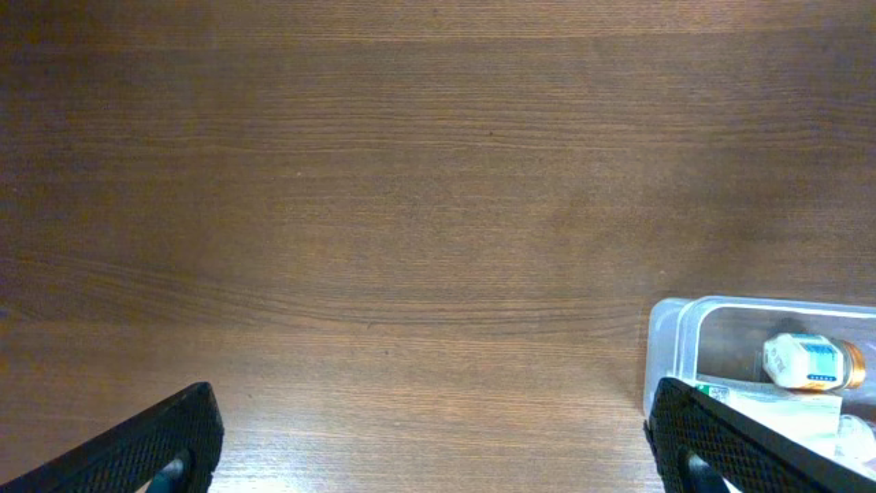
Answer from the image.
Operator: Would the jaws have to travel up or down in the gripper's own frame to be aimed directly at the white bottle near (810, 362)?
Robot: down
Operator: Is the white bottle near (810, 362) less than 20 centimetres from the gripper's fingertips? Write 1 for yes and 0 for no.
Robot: 0
